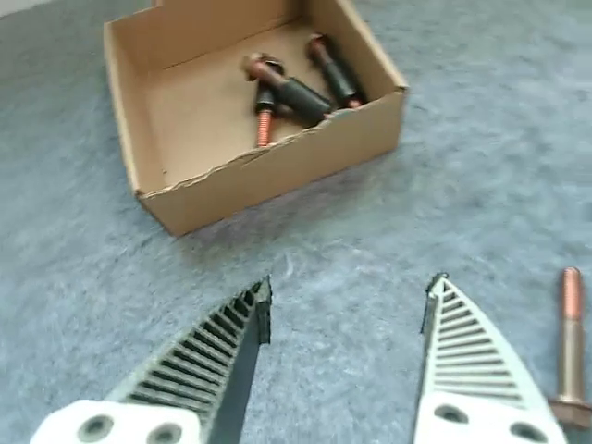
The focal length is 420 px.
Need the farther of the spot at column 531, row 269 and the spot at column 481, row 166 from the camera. the spot at column 481, row 166
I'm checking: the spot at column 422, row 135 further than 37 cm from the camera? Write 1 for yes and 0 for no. 0
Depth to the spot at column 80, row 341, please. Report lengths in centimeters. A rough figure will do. 23 cm
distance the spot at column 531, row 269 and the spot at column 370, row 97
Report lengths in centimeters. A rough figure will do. 13 cm
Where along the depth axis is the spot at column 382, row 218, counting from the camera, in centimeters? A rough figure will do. 24 cm
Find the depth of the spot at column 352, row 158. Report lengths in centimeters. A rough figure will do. 25 cm
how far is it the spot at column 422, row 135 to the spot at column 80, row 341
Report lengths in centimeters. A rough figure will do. 23 cm
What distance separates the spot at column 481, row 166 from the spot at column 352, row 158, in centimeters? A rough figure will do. 7 cm
